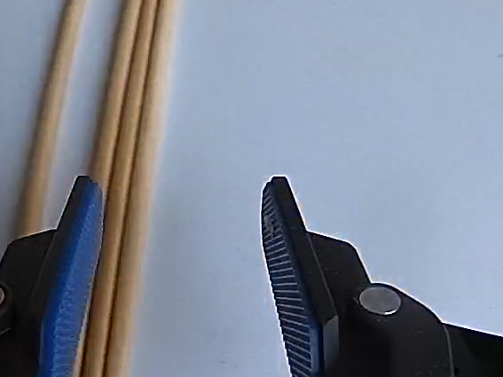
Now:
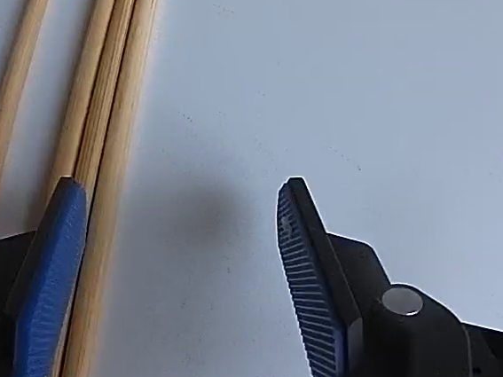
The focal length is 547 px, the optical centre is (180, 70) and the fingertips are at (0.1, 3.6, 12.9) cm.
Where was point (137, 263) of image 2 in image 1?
[167, 258]
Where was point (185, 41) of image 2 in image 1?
[200, 62]
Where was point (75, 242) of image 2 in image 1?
[94, 240]
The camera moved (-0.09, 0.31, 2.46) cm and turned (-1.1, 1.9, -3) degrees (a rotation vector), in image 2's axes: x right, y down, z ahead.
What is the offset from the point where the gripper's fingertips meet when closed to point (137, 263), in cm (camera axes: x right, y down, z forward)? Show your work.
In image 1: (167, 258)
Lens distortion: small
Without the rotation = (167, 258) rotated by (1.1, -1.9, 3) degrees = (139, 245)
Disparity in y = 245 - 263 = -18 px
Pixels from centre = 245 - 70 = 175 px
Depth = (focal length * move down - pixels from centre * move ahead) / disparity = (547 * 0.31 - 175 * 2.46) / (-18) = (169.57 - 430.5) / (-18) = -260.93 / (-18) = 14.5 cm
Right of the camera ~ -1.2 cm
Down from the camera ~ 5.3 cm
From the fingertips = (right, down, depth) - fingertips = (-1.2, 5.3, 14.5) - (0.1, 3.6, 12.9) = (-1.3, 1.7, 1.6) cm
Would the fingertips close on that exact spot? no
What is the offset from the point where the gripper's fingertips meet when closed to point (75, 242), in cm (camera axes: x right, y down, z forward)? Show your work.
In image 1: (94, 240)
Lens distortion: small
Without the rotation = (94, 240) rotated by (1.1, -1.9, 3) degrees = (67, 224)
Disparity in y = 224 - 242 = -18 px
Pixels from centre = 224 - 70 = 154 px
Depth = (focal length * move down - pixels from centre * move ahead) / disparity = (547 * 0.31 - 154 * 2.46) / (-18) = (169.57 - 378.84) / (-18) = -209.27 / (-18) = 11.6 cm
Right of the camera ~ -2.3 cm
Down from the camera ~ 3.8 cm
From the fingertips = (right, down, depth) - fingertips = (-2.3, 3.8, 11.6) - (0.1, 3.6, 12.9) = (-2.4, 0.2, -1.3) cm
Would the fingertips close on that exact spot? maybe
